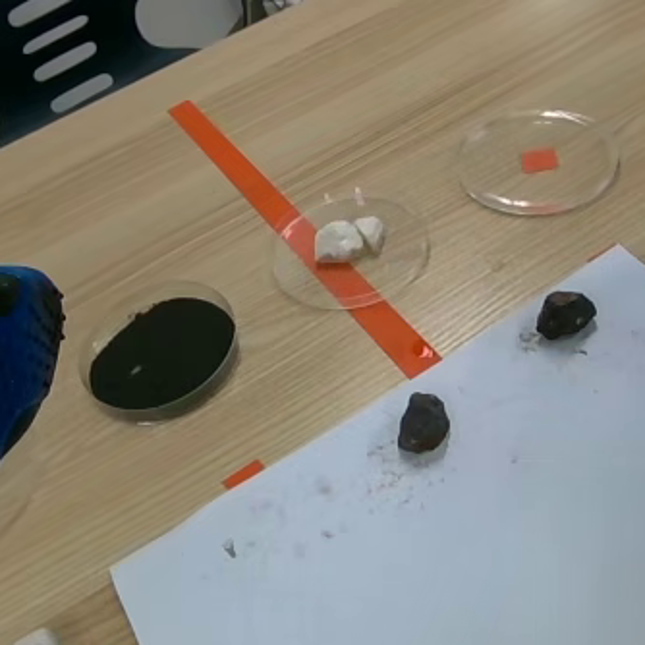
<question>Which way should the wrist camera pan, left or right, to bring the darker mineral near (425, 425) to the middle of the image?
A) left B) right</question>
<answer>B</answer>
<question>To set a cup down right next to the darker mineral, which side of the image should it go on, right or left?
A) right B) left</question>
<answer>A</answer>
